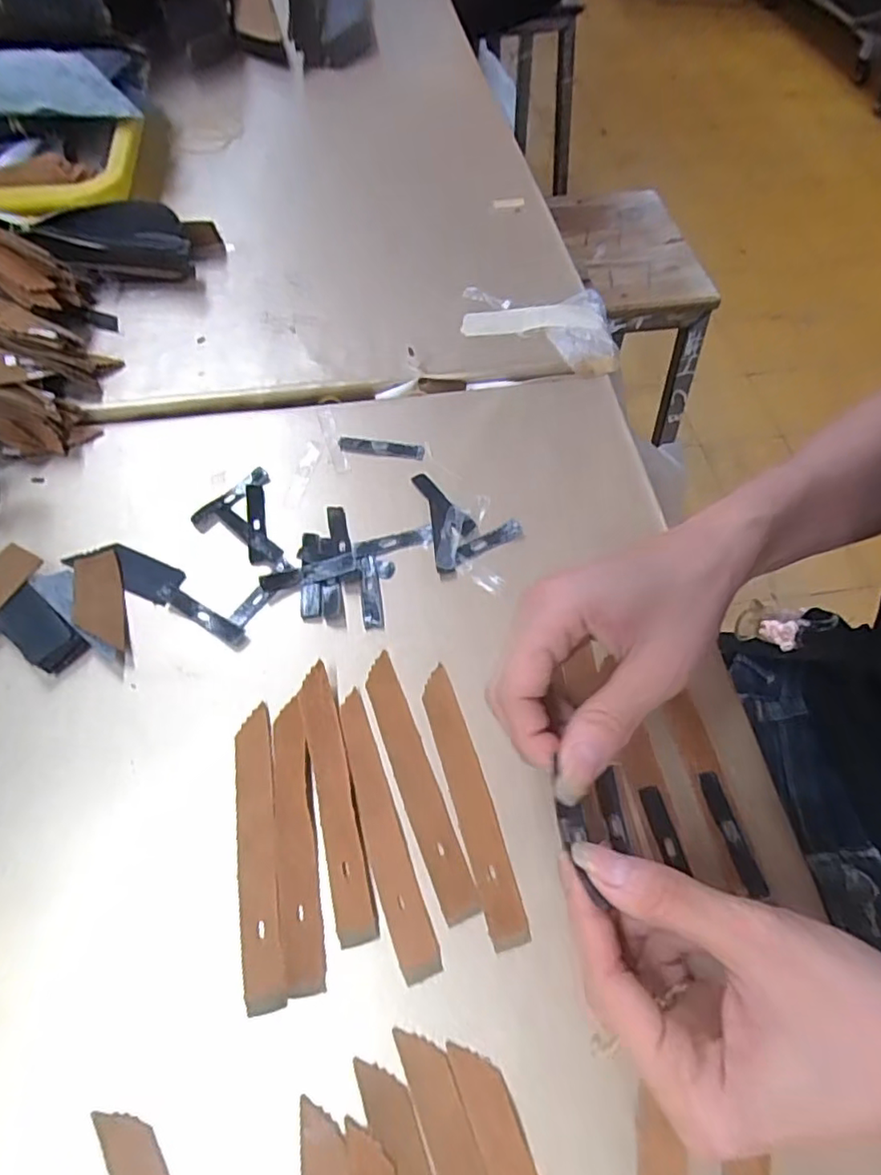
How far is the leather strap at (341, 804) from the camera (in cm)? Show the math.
Edge pixels: (314, 666), (360, 944)
Real span ~ 12.8 cm
Apparent span = sqrt((360 - 314)**2 + (944 - 666)**2) = 282 px
Focal length ~ 610 px
Depth = focal length * real span / apparent span = 610 * 12.8 / 282 = 27.7 cm
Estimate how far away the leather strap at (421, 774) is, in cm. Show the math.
Edge pixels: (374, 662), (466, 918)
Real span ~ 12.7 cm
Apparent span = sqrt((466 - 374)**2 + (918 - 662)**2) = 272 px
Depth = focal length * real span / apparent span = 610 * 12.7 / 272 = 28.5 cm
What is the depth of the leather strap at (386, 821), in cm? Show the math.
Edge pixels: (342, 706), (425, 979)
Real span ~ 12.8 cm
Apparent span = sqrt((425 - 342)**2 + (979 - 706)**2) = 285 px
Depth = focal length * real span / apparent span = 610 * 12.8 / 285 = 27.4 cm
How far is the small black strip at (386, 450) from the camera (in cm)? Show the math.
Edge pixels: (338, 444), (425, 453)
Real span ~ 5.5 cm
Apparent span = sqrt((425 - 338)**2 + (453 - 444)**2) = 87 px
Depth = focal length * real span / apparent span = 610 * 5.5 / 87 = 38.6 cm
